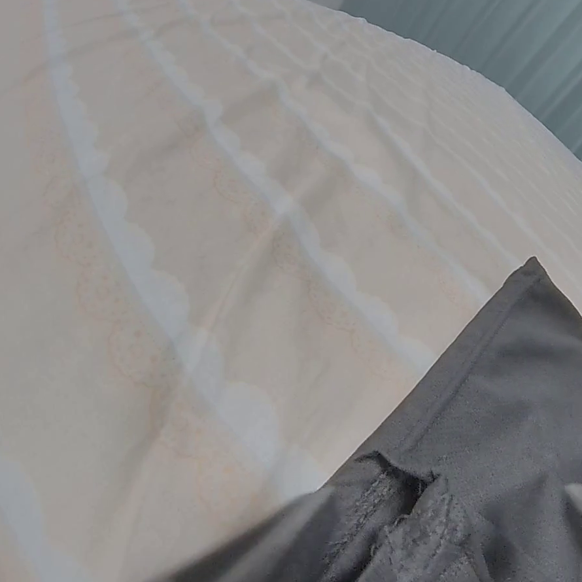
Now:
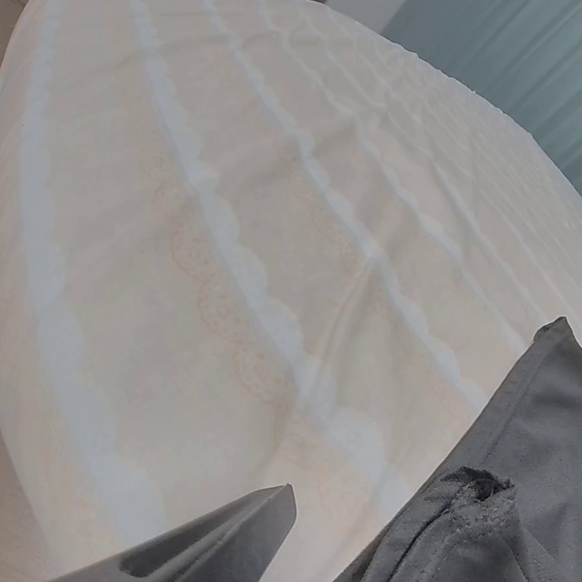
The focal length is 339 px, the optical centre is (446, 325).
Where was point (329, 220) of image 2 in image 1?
[234, 182]
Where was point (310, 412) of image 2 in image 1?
[193, 391]
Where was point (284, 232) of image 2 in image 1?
[178, 202]
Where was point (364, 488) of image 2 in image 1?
[260, 475]
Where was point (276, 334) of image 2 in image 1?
[158, 308]
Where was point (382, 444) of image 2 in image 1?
[285, 421]
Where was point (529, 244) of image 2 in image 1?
[497, 190]
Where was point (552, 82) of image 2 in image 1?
[520, 33]
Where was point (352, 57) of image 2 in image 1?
[284, 27]
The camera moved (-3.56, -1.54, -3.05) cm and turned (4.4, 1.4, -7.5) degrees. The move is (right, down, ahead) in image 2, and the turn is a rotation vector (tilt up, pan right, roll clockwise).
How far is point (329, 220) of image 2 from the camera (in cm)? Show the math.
In image 1: (234, 182)
Lens distortion: too large to triangulate
Estimated depth ≈ 18.2 cm
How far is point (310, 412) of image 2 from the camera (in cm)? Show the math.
In image 1: (193, 391)
Lens distortion: too large to triangulate
Estimated depth ≈ 12.0 cm
